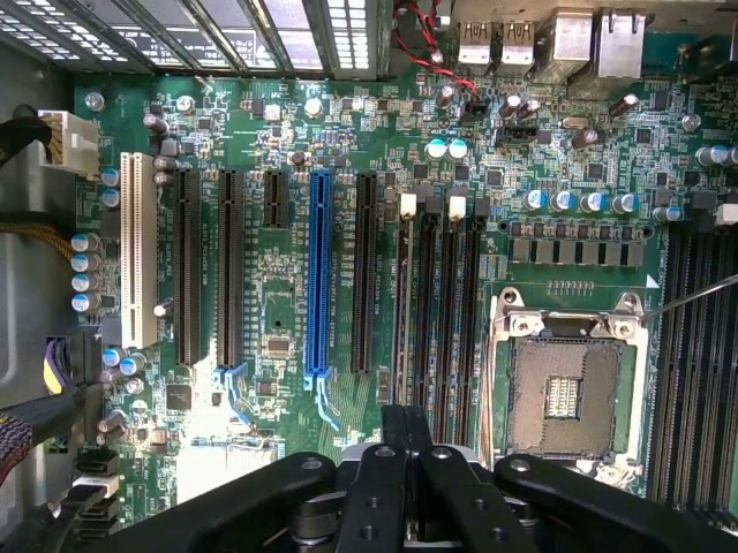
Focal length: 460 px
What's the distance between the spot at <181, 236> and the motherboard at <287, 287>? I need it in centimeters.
~5.3 cm
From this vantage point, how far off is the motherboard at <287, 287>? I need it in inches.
Approximately 8.4 in.
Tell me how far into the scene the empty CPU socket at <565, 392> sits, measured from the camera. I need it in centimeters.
About 21.3 cm.
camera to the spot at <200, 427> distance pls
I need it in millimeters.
Close to 219 mm.
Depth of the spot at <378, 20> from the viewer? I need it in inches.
The depth is 5.9 in.
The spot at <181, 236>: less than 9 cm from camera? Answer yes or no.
no
